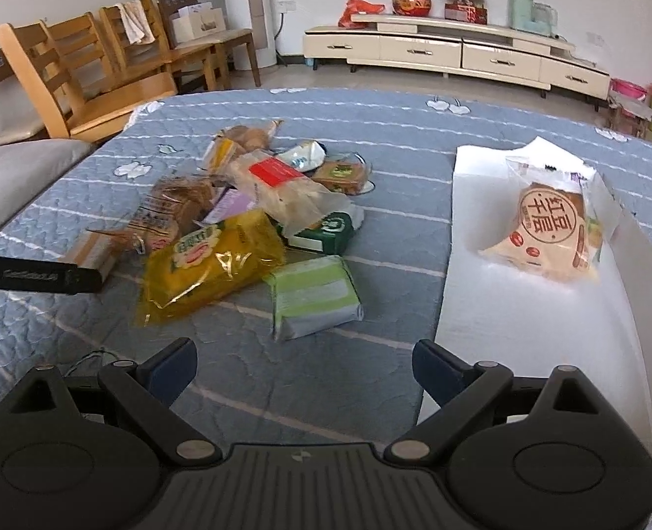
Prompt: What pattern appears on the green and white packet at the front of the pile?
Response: Stripes

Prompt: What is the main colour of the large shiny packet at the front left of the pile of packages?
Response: Yellow

Prompt: How much distance separates the camera from the shallow tray at pixel (523, 316)?
Response: About 22.5 cm.

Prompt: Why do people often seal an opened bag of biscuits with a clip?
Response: A clip keeps out air and moisture so that the biscuits stay crisp.

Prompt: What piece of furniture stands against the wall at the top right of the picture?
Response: It is a low cabinet with drawers.

